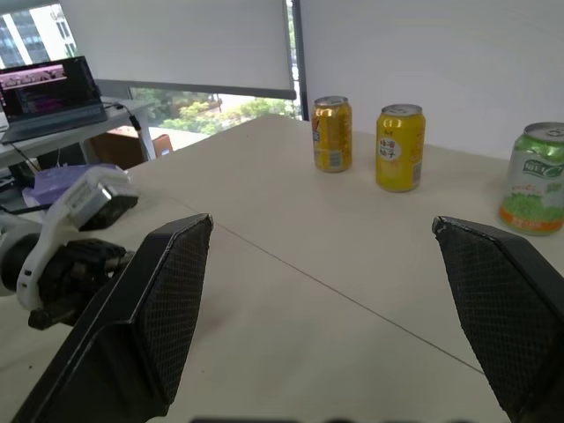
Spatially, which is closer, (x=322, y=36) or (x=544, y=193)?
(x=544, y=193)

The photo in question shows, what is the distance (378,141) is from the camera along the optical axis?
18.80 inches

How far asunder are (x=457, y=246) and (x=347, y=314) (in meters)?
0.23

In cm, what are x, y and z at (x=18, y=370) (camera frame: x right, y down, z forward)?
(-21.4, 13.3, 28.1)

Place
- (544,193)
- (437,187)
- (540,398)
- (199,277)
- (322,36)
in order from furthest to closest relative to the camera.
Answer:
1. (322,36)
2. (437,187)
3. (544,193)
4. (199,277)
5. (540,398)

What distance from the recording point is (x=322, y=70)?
96.5 cm

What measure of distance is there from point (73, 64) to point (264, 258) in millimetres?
1249

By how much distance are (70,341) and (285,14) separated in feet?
3.43

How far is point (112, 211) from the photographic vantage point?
0.880 ft

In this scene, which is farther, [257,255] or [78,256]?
[257,255]

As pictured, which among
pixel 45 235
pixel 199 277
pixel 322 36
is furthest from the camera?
pixel 322 36

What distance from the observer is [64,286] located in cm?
25.8

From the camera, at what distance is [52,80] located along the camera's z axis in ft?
4.03

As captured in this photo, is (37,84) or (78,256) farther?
(37,84)

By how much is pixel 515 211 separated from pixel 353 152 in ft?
0.96

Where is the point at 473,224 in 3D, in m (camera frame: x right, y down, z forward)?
(0.050, 0.004, 0.089)

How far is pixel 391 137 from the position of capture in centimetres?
45.5

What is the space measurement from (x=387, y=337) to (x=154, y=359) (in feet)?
0.83

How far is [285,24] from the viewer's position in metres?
0.95

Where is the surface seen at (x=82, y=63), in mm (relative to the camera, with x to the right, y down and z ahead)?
(-712, -527, 1242)

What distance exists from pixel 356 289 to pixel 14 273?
28.6 cm

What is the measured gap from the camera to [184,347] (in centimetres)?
7.8

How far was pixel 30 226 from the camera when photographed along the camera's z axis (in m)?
0.27
